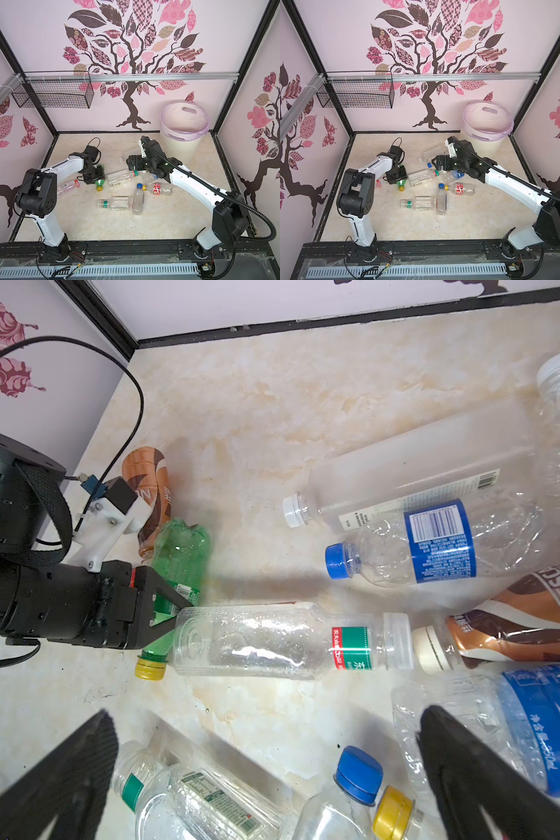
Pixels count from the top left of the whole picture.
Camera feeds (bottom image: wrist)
**What direction, left or right, puts the gripper in line with the green bottle at (x=182, y=556)?**
Left

**how far do the fingers have to go forward to get to the green bottle at (x=182, y=556)**
0.249 m

